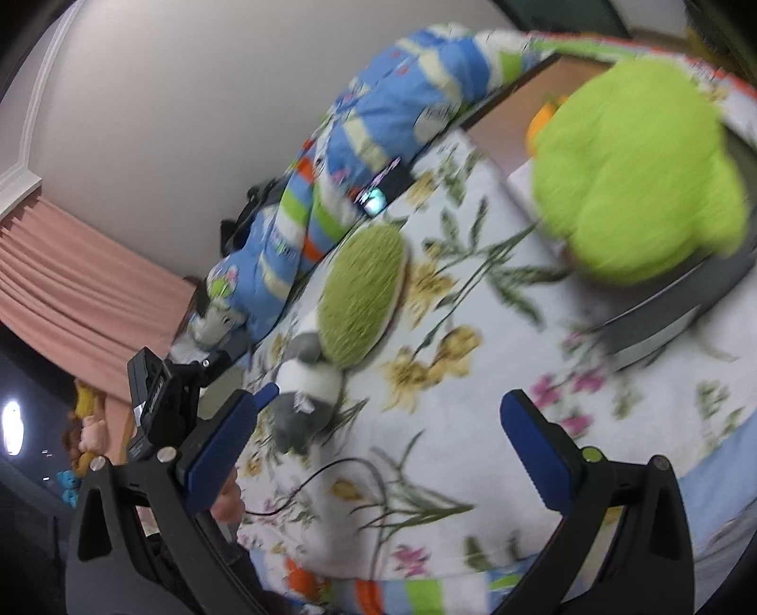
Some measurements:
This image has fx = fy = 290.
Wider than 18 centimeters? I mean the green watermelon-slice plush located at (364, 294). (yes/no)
no
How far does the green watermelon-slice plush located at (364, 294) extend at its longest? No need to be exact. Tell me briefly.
Roughly 24 centimeters.
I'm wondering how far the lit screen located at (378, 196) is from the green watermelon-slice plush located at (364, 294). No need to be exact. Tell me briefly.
Roughly 34 centimeters in a straight line.
